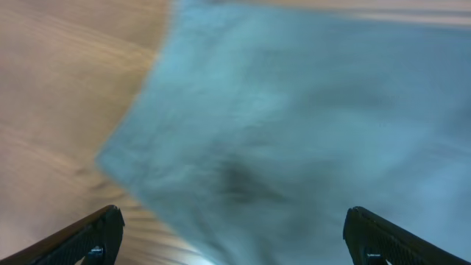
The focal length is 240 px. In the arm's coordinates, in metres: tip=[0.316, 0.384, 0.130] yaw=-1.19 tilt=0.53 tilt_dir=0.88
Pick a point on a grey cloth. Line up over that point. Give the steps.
Grey cloth: pixel (296, 121)
Going straight down, the gripper lands at: (273, 173)
Offset right in the picture ≈ 0.022 m
Offset up in the picture ≈ 0.047 m
Picture right, in the arm's axes = (cos(yaw), sin(yaw)) = (cos(-1.19), sin(-1.19)) = (0.372, -0.928)
Picture up, in the arm's axes = (-sin(yaw), cos(yaw)) = (0.928, 0.372)
Move = offset right × picture right + offset up × picture up = 0.022 × (0.372, -0.928) + 0.047 × (0.928, 0.372) = (0.052, -0.003) m
Target = tip + move = (0.316, 0.384) + (0.052, -0.003) = (0.368, 0.381) m
Length of the move = √(0.052² + (-0.003)²) = 0.052 m
Lined up before moving (within 0.02 m)? 0.052 ≥ 0.02, so no
